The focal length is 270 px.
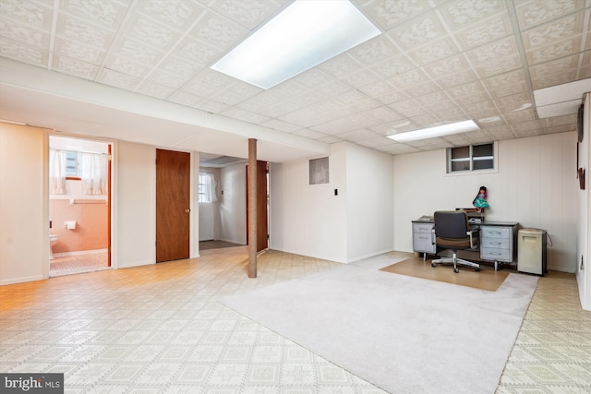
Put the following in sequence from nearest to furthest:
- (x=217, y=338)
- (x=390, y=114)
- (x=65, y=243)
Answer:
(x=217, y=338) → (x=390, y=114) → (x=65, y=243)

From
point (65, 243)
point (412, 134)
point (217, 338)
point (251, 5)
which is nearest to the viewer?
point (251, 5)

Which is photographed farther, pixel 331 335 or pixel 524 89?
pixel 524 89

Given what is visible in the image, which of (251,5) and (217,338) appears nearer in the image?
(251,5)

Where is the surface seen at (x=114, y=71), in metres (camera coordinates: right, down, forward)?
(-1.73, -1.20, 2.55)

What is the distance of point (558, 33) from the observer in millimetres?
1981

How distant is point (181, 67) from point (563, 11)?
9.61 ft

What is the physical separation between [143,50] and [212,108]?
1328 millimetres

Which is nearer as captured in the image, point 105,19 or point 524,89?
point 105,19

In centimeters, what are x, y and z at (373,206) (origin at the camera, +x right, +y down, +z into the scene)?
(178, 21, 609)

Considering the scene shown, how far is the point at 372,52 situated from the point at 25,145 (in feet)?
16.6

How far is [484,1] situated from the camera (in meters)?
1.69

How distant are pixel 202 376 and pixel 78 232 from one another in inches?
244

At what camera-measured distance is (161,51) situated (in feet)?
7.29

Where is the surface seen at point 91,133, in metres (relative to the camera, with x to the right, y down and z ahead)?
(-3.00, -0.94, 3.92)

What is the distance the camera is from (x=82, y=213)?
624 cm

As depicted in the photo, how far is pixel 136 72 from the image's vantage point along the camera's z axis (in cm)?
257

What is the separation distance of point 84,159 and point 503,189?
30.3 feet

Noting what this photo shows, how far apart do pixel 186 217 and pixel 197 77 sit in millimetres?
3761

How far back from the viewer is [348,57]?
2.32 m

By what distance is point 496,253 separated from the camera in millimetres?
4695

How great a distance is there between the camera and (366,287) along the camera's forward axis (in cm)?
375

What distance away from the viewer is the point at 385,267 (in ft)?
16.4
